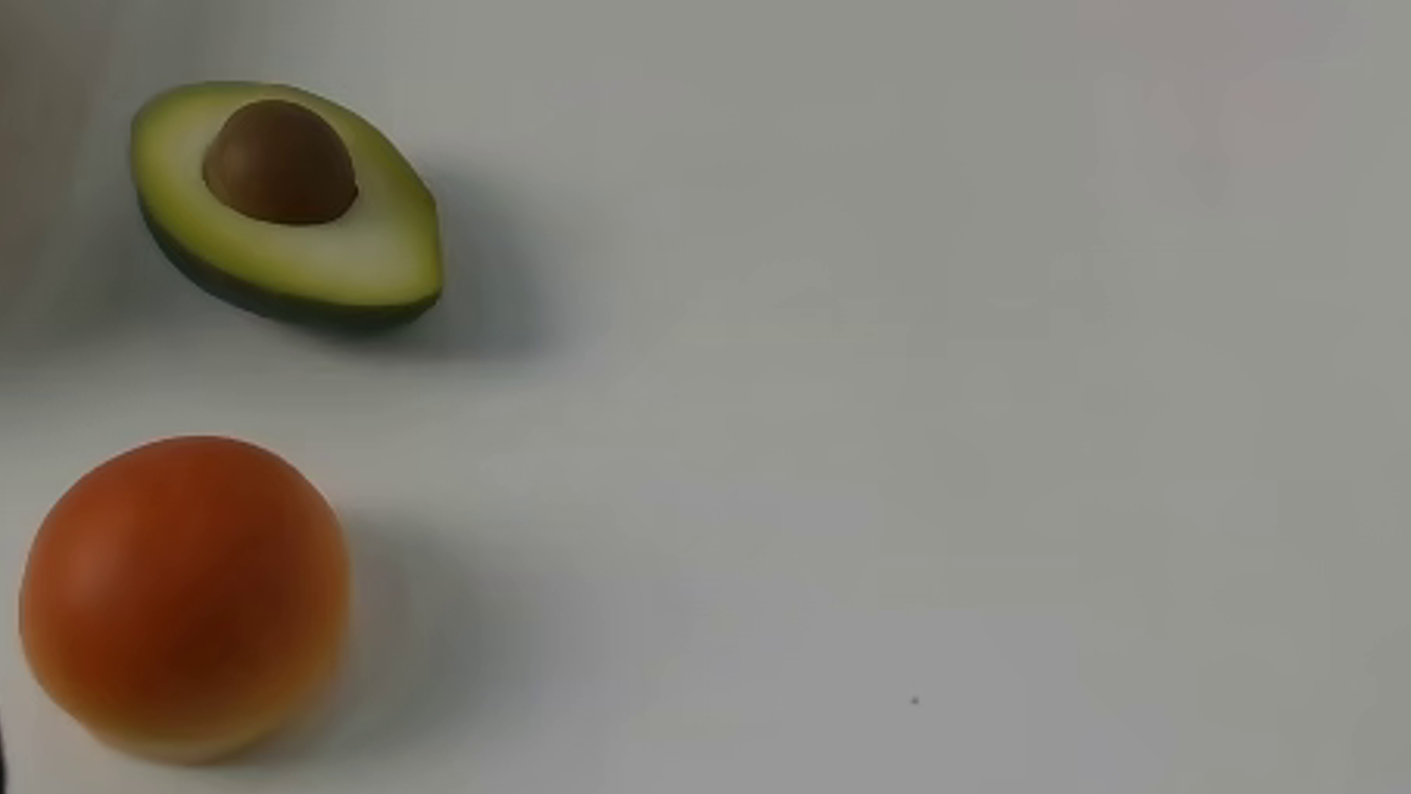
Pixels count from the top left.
<question>How wide does the hand have to open to take the halved green avocado? Use meters.</question>
<answer>0.074 m</answer>
<question>i need the depth for the halved green avocado
Use meters.</question>
<answer>0.466 m</answer>
